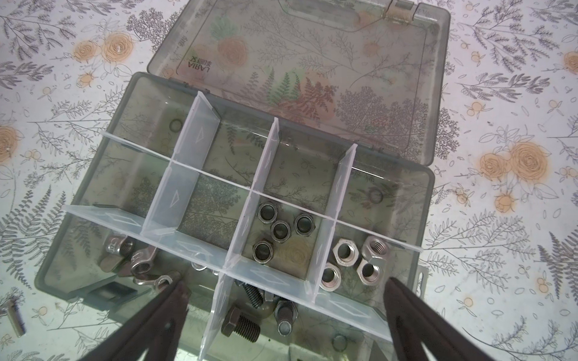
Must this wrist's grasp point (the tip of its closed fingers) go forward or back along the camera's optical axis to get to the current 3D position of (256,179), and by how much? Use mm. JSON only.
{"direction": "forward", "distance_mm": 75}

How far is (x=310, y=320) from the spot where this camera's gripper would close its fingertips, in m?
0.141

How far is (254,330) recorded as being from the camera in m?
0.192

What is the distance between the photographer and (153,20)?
0.874 ft

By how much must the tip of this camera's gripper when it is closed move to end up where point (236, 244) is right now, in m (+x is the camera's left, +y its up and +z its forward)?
(0.042, -0.003, 0.076)

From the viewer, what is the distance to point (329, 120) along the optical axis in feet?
0.784

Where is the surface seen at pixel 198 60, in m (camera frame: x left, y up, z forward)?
(0.104, 0.131, 0.244)

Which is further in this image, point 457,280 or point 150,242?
point 457,280

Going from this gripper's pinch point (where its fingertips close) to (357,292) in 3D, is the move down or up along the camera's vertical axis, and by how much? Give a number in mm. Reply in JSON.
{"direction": "down", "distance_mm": 60}

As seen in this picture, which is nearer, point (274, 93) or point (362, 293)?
point (362, 293)

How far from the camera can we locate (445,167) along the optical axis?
0.229 metres

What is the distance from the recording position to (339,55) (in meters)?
0.253

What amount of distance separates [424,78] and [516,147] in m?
0.126

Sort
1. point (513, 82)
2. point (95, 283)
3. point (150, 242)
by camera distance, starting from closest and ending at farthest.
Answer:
1. point (150, 242)
2. point (95, 283)
3. point (513, 82)

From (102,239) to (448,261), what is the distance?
37.3 centimetres

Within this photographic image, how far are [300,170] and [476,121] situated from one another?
0.215 meters

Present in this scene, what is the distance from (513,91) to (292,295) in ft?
1.102

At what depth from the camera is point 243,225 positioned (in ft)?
0.570

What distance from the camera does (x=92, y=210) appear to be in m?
0.182

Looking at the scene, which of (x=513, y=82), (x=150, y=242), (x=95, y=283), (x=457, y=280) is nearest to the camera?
(x=150, y=242)

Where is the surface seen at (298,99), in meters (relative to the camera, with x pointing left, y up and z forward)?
(-0.015, 0.088, 0.244)

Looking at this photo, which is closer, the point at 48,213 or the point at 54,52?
the point at 48,213

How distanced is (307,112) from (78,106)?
281 mm

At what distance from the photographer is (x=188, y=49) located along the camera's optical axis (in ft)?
0.806

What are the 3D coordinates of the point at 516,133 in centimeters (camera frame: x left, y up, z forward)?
(-26.9, 4.8, 23.5)

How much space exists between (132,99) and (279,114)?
15.1 centimetres

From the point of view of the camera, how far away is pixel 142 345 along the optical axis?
6.8cm
